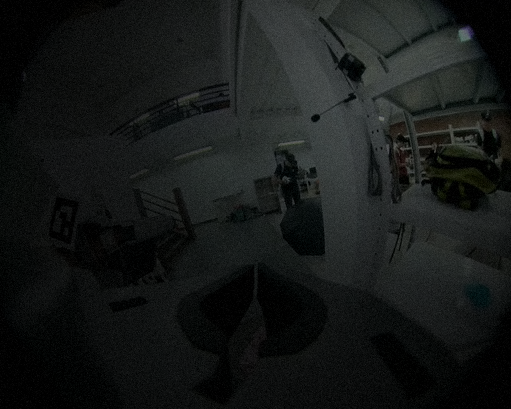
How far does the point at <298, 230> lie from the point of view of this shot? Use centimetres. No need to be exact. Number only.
168

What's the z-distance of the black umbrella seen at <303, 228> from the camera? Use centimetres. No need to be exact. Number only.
163

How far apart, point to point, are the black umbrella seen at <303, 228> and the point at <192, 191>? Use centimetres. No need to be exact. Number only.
345

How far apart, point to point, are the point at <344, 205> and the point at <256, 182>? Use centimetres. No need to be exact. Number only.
354

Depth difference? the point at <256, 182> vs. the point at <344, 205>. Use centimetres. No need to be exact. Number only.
344

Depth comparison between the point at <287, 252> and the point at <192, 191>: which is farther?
point at <192, 191>

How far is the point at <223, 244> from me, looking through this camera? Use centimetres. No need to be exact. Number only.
209

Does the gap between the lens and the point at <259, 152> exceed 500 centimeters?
no

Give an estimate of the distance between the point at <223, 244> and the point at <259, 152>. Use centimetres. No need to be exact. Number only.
306

